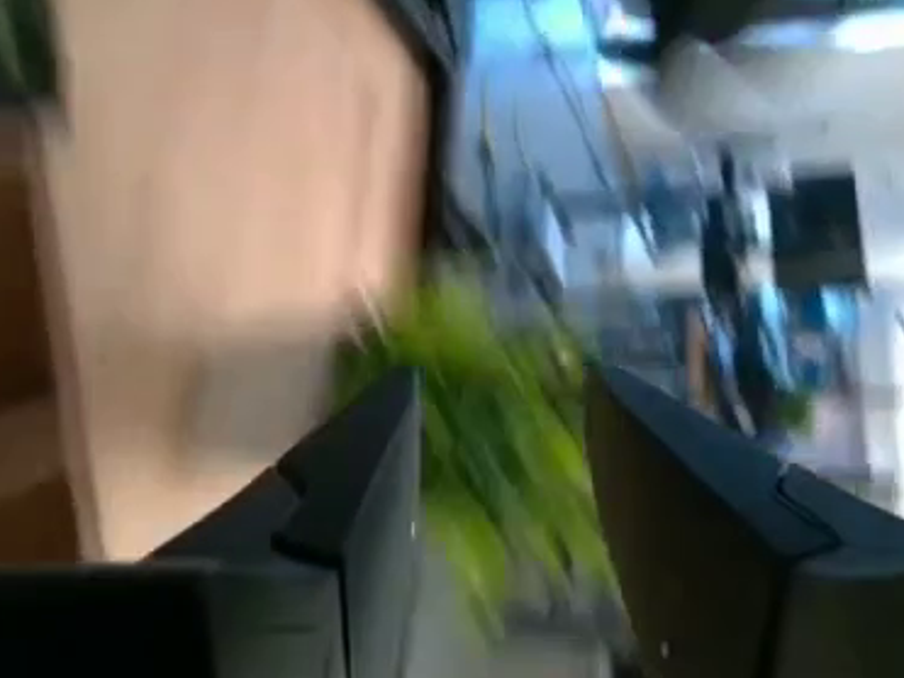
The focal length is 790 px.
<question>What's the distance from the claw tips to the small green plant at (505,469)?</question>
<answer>My estimate: 17.1 centimeters.</answer>
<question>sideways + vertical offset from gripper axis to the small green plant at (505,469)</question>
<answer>The gripper should go 1.1 centimeters right and 10.6 centimeters down.</answer>
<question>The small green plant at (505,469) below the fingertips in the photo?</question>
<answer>Yes.</answer>
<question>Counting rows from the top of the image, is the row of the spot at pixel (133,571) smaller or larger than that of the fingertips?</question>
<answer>The row number is larger for the spot at pixel (133,571).</answer>
